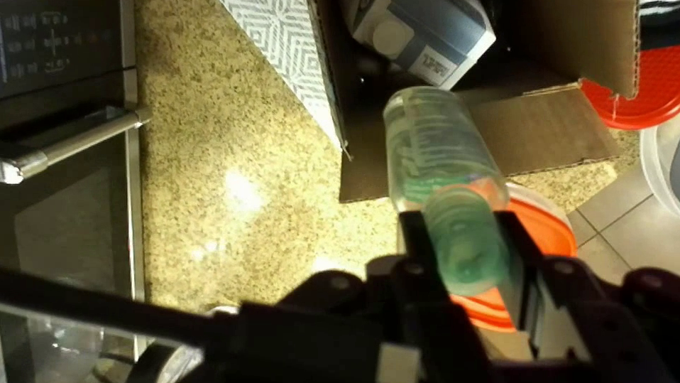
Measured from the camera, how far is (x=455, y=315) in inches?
3.98

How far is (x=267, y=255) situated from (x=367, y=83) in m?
0.330

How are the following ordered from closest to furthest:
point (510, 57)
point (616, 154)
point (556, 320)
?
point (556, 320)
point (616, 154)
point (510, 57)

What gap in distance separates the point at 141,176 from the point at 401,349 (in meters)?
0.654

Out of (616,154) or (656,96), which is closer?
(616,154)

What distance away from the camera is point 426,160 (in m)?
0.174

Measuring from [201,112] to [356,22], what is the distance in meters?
0.325

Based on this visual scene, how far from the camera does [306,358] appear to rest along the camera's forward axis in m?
0.082

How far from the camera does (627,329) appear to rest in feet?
0.311

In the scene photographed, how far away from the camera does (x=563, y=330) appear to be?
108 mm

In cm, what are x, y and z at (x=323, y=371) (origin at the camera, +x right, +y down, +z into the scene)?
(-0.3, 2.8, 8.2)

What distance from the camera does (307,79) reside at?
601 millimetres

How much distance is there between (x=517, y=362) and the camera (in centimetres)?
9.8

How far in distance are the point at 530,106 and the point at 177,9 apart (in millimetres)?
436

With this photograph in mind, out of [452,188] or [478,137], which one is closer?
[452,188]

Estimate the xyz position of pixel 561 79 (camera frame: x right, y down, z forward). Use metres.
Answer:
(0.155, -0.079, 0.359)

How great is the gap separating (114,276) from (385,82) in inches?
16.95

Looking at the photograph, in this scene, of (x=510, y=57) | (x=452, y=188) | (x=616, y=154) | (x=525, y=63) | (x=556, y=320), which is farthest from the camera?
(x=510, y=57)

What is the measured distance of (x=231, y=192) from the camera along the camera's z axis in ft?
2.207

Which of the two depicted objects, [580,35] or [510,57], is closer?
[580,35]

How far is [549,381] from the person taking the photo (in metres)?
0.091

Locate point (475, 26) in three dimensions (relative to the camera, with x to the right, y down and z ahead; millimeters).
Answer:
(100, -121, 378)

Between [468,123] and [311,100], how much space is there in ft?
1.382
